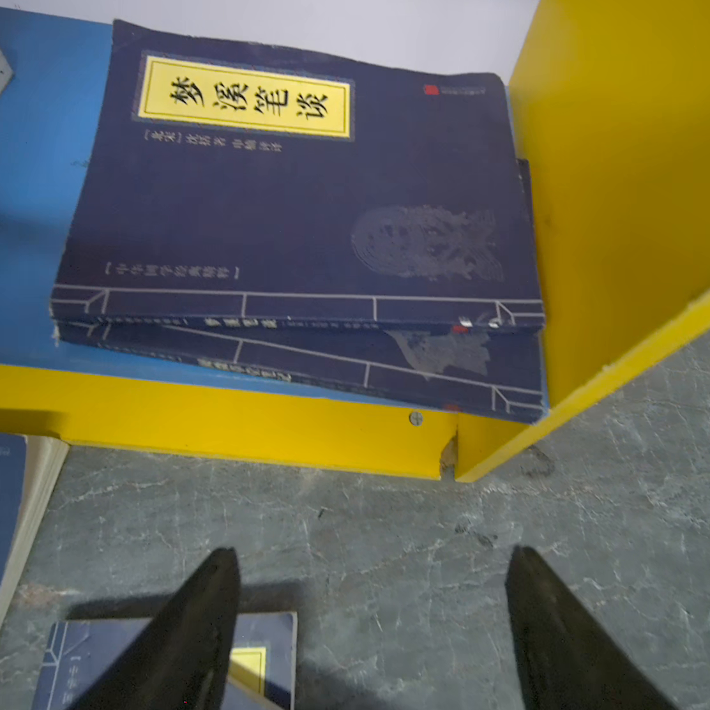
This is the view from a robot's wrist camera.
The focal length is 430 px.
What is the position of the pale-yellow label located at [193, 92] expressed in the camera frame? Axes: x forward, y left, z up. Answer in meters. -> (0.191, 0.078, 0.099)
how far is the navy book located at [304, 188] from the camera along each axis (x forward, y left, z up)? give three numbers in meters. -> (0.179, 0.027, 0.055)
